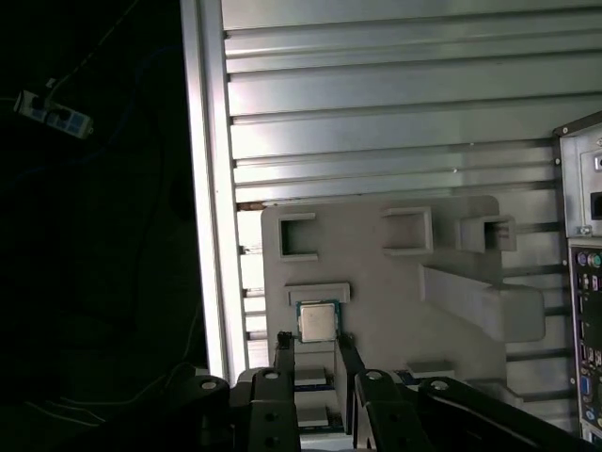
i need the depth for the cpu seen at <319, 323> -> 0.326 metres.
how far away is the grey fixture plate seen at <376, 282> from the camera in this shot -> 0.338 metres.
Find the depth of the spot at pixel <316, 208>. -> 0.339 metres.
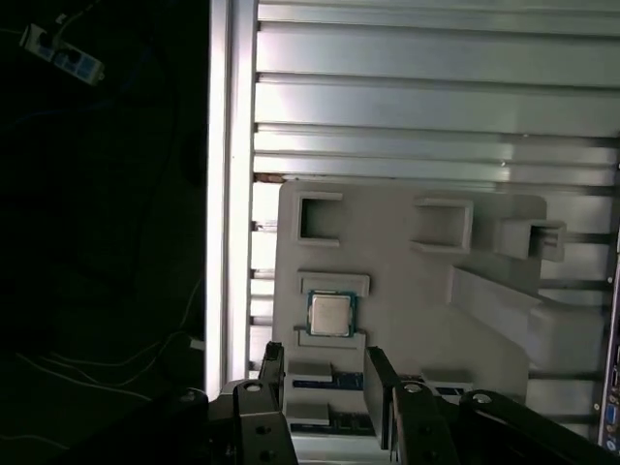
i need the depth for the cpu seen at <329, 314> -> 0.304 metres.
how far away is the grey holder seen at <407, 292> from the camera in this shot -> 0.315 metres.
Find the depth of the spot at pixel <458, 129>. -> 0.310 metres.
